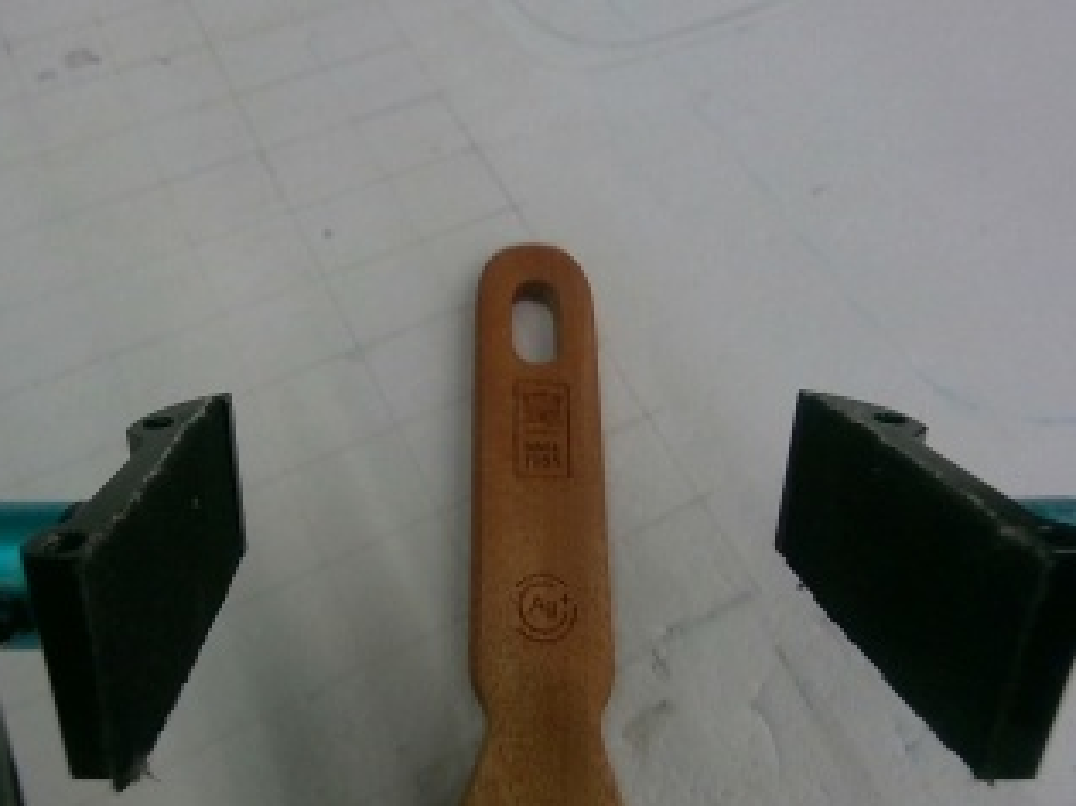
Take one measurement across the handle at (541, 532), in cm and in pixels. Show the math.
Physical span ≈ 2.4 cm
Opposite edges: (473, 532), (606, 532)
Span in pixels = 606 - 473 = 133 px
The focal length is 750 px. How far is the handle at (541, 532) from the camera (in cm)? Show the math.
Depth = focal length · physical span / span in pixels = 750 · 2.4 / 133 = 13.5 cm
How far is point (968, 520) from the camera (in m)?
0.069
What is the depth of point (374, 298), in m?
0.162
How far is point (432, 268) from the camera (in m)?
0.165
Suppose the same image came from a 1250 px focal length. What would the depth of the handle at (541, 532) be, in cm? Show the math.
Depth = focal length · physical span / span in pixels = 1250 · 2.4 / 133 = 22.6 cm
